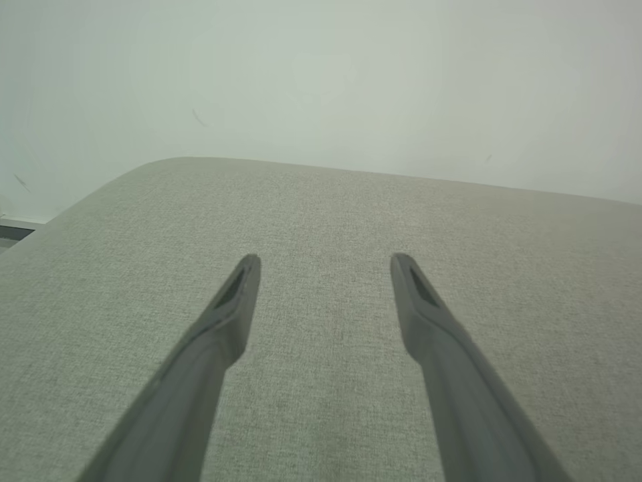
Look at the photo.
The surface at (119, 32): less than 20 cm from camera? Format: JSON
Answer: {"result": false}
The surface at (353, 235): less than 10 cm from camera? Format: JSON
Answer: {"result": false}
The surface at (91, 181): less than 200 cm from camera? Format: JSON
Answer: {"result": true}
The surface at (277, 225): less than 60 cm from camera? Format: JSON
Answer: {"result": true}
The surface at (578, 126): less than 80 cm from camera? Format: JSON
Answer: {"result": true}
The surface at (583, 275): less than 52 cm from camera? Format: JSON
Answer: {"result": true}
